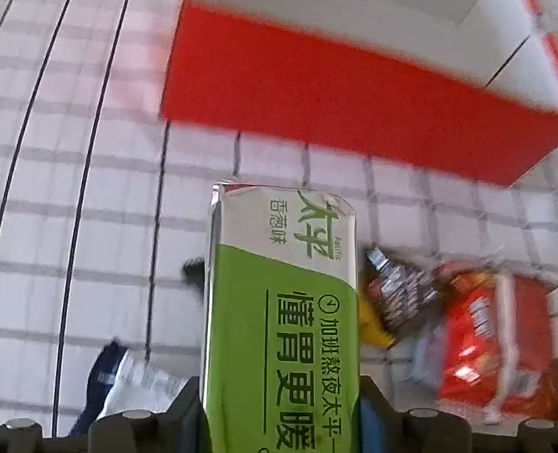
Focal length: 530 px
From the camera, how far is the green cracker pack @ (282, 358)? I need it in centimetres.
About 12 centimetres.
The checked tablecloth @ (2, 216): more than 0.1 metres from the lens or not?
Yes.
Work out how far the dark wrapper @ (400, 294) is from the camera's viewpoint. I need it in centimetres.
About 30 centimetres.
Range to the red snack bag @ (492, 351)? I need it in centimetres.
About 27 centimetres.
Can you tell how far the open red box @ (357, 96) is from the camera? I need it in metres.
About 0.30 metres.
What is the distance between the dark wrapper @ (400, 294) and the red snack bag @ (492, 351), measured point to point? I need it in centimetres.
About 6 centimetres.
